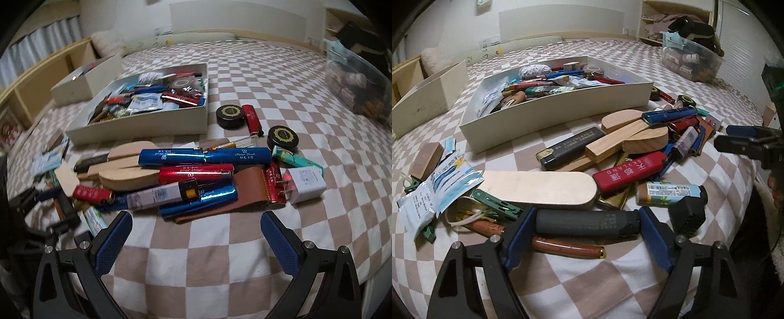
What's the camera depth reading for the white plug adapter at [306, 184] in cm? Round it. 13 cm
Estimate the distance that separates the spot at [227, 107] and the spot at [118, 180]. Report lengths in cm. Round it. 20 cm
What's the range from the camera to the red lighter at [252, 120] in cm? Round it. 23 cm
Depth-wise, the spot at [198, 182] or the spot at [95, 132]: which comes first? The spot at [198, 182]
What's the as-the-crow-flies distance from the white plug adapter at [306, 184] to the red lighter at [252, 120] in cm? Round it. 14 cm
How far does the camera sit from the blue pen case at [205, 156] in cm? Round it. 17 cm
